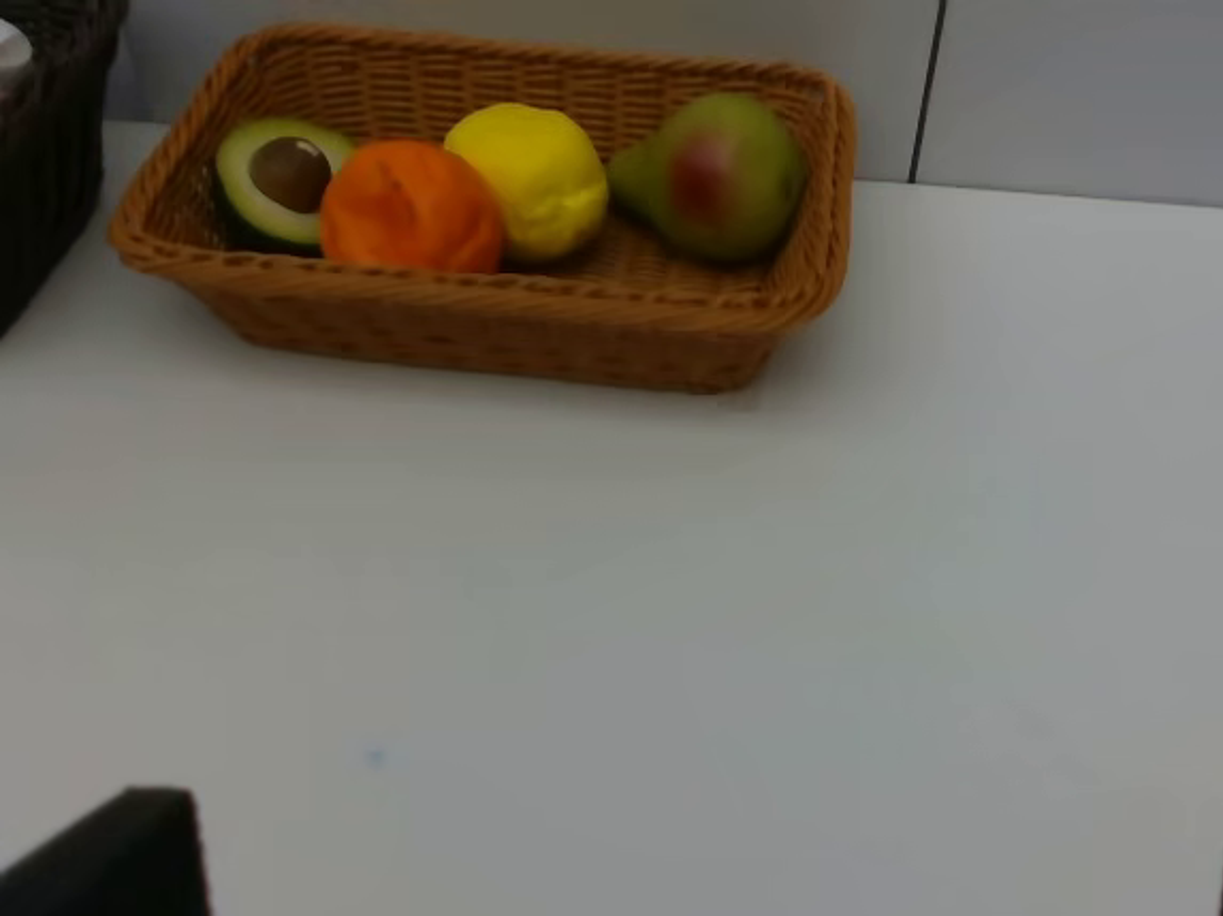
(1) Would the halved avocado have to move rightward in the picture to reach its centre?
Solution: yes
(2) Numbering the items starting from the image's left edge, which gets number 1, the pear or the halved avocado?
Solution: the halved avocado
